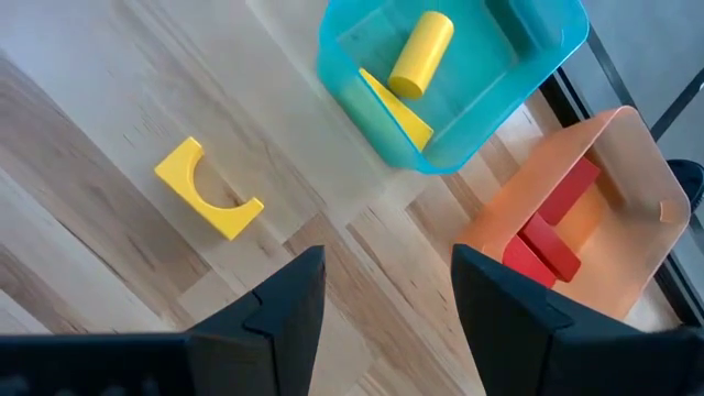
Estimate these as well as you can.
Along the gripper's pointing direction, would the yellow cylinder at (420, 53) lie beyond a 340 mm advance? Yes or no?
No.
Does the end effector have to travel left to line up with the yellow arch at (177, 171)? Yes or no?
Yes.
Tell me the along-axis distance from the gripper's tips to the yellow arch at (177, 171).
10 cm.
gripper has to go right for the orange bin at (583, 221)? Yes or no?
Yes.
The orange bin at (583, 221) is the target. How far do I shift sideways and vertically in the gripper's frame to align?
21 cm to the right, 9 cm down.
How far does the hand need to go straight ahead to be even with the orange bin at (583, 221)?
23 cm.
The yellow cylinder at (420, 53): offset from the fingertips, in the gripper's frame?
3 cm to the right, 6 cm up, 19 cm forward.
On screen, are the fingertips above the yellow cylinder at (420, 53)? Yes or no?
No.
